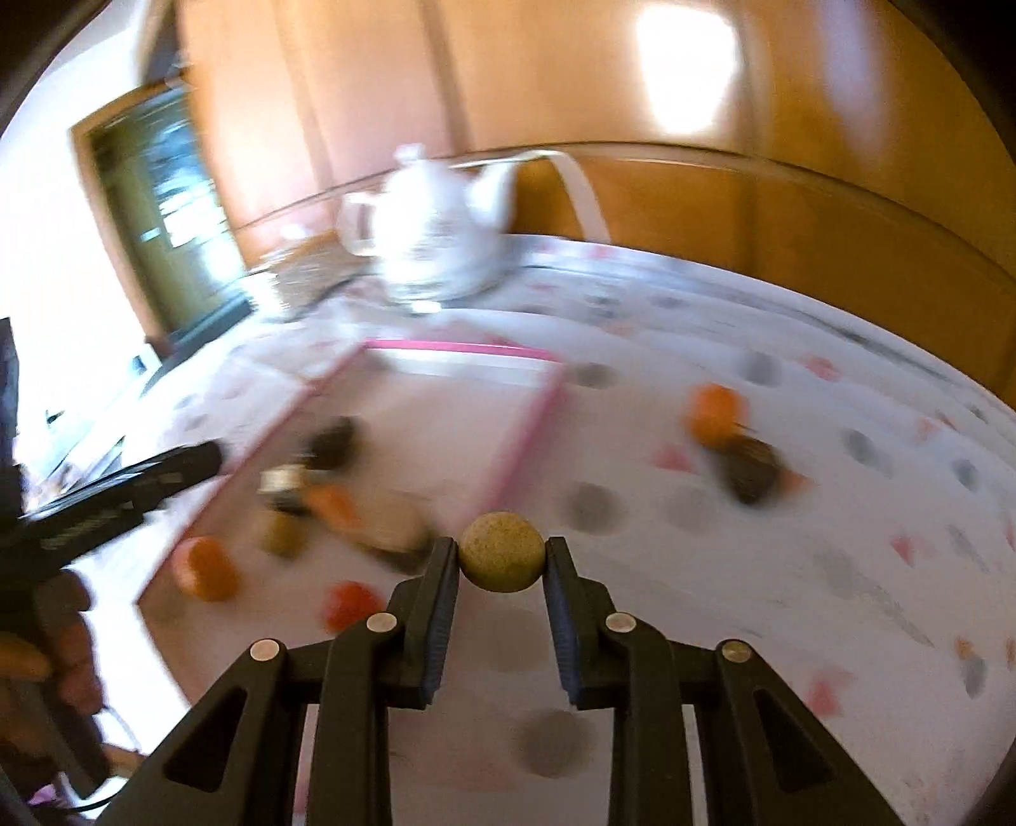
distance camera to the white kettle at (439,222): 36 cm.
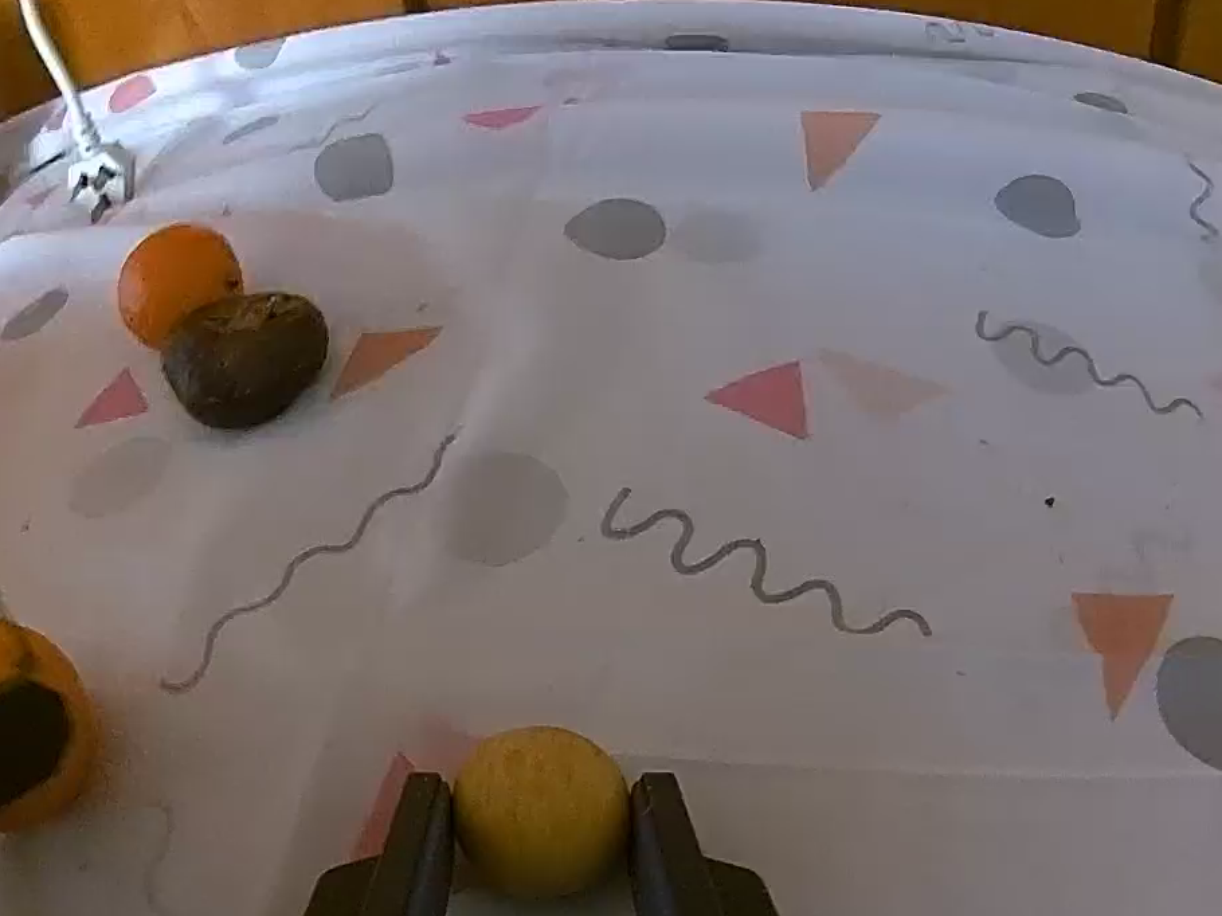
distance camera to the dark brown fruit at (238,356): 19 cm.
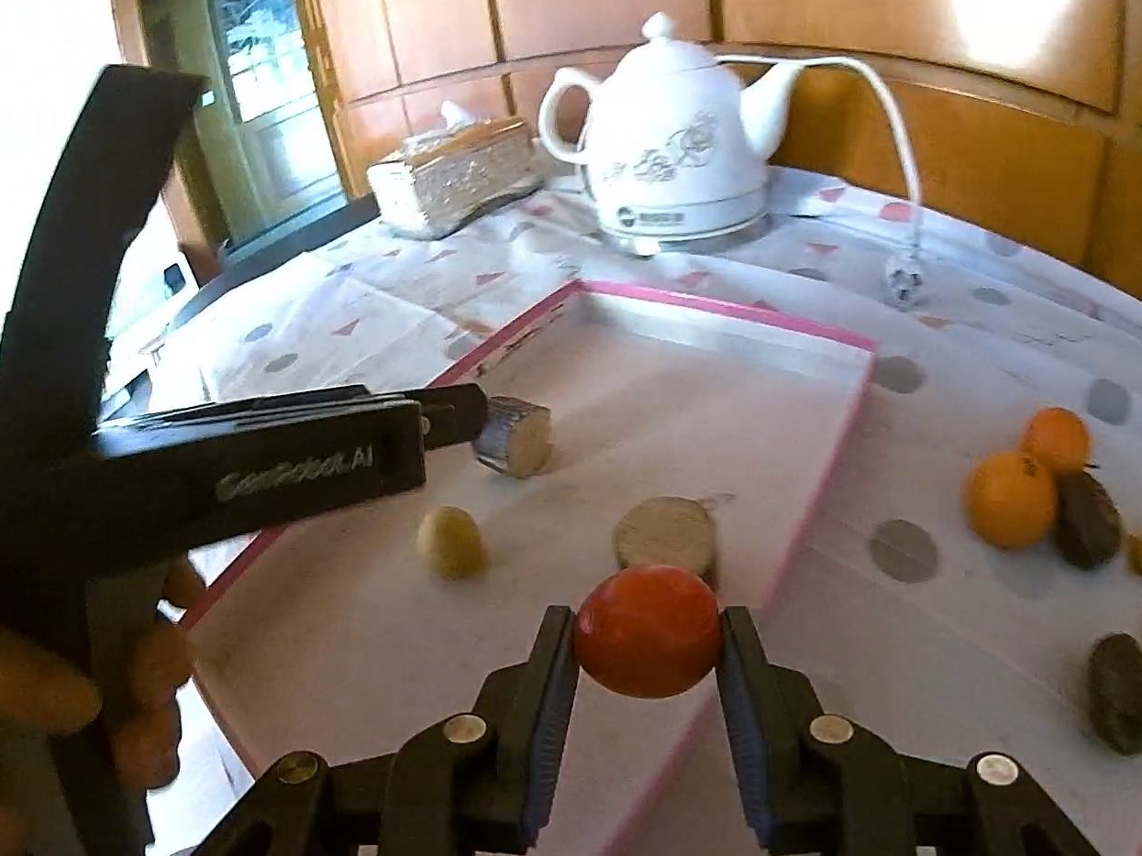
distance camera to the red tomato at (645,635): 11 cm.
